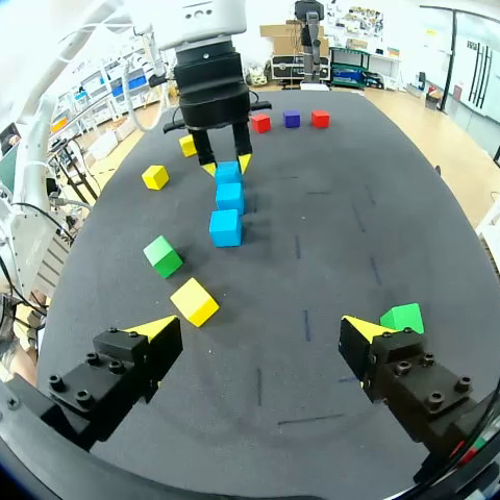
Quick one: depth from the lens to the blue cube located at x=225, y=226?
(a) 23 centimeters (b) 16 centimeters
(a) 23 centimeters
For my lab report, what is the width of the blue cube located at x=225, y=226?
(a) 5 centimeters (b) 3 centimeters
(b) 3 centimeters
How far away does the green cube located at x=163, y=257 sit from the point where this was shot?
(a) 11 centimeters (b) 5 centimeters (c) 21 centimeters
(c) 21 centimeters
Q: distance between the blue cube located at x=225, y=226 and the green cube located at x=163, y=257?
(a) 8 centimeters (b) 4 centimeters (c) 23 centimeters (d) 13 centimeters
(a) 8 centimeters
